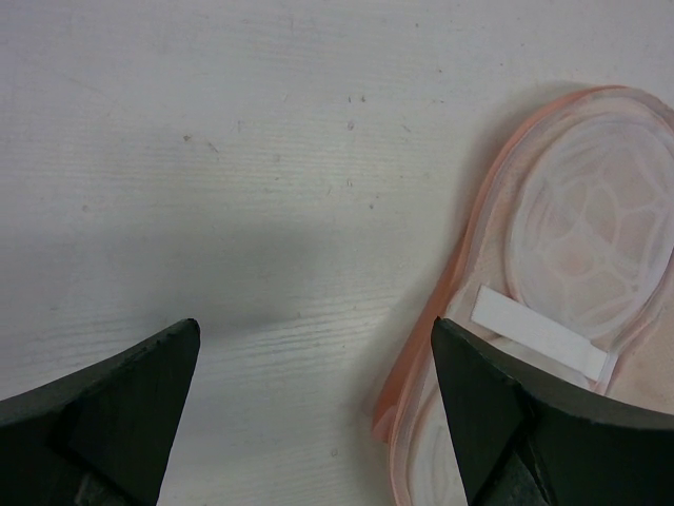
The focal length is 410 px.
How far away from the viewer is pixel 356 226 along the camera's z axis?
0.748 ft

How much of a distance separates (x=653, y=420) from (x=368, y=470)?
0.212 m

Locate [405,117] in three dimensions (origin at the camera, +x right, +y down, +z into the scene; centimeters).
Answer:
(3.5, -7.9, 23.2)

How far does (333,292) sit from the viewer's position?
227 millimetres

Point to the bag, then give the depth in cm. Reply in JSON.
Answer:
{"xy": [487, 258], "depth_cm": 24.0}

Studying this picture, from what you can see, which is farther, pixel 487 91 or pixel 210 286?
pixel 487 91

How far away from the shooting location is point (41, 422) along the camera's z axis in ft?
0.220

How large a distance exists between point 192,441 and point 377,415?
0.330 feet

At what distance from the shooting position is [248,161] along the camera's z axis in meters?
0.205

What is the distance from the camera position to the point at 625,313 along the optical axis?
290 mm

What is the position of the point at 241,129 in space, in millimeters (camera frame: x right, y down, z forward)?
(-50, -63, 202)

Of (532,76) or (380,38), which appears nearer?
(380,38)

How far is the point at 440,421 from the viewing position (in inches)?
10.14

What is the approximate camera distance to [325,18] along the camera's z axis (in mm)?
211

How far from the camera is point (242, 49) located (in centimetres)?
19.9

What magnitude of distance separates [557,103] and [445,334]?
18.2 cm

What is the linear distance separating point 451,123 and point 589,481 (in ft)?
0.706

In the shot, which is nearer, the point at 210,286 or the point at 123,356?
the point at 123,356
